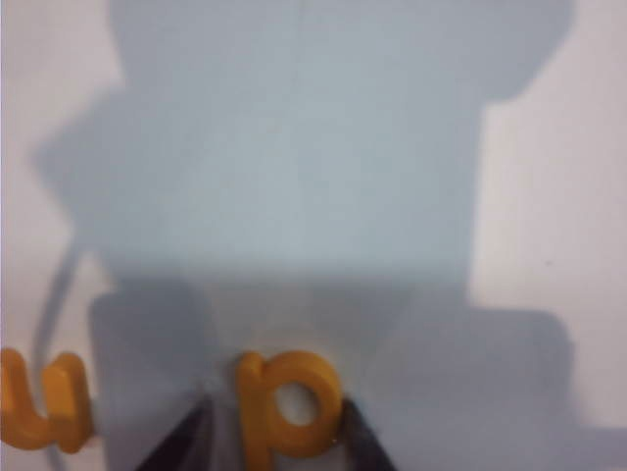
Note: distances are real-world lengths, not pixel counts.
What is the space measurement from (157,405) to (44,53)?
0.08 m

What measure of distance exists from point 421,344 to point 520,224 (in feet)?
0.11

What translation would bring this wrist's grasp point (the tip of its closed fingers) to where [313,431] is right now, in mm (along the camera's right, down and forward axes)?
(8, 7, 4)

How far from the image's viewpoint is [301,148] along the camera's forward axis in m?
0.09

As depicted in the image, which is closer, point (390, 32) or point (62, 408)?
point (390, 32)

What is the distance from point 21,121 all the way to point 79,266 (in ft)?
0.10

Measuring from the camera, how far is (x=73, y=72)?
86 mm

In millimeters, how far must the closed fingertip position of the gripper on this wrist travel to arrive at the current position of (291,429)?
9

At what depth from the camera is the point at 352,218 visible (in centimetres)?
9.0

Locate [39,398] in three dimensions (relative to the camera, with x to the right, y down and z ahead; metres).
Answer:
(-0.067, 0.039, 0.107)

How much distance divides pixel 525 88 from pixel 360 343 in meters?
0.06

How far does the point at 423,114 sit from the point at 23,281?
3.64 inches

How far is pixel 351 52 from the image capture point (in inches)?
3.22

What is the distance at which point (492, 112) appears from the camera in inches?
3.27

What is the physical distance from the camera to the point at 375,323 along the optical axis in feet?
0.31

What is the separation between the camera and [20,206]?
94 millimetres

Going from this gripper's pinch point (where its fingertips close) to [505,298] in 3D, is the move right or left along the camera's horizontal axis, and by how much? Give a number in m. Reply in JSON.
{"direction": "right", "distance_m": 0.047}

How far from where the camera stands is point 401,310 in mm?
95

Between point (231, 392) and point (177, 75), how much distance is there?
0.07 metres

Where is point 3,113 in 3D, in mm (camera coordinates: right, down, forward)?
(-63, -24, 89)

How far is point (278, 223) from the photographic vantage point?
0.09 m

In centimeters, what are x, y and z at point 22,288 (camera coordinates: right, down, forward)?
(-6.6, 1.2, 9.9)

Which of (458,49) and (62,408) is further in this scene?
(62,408)
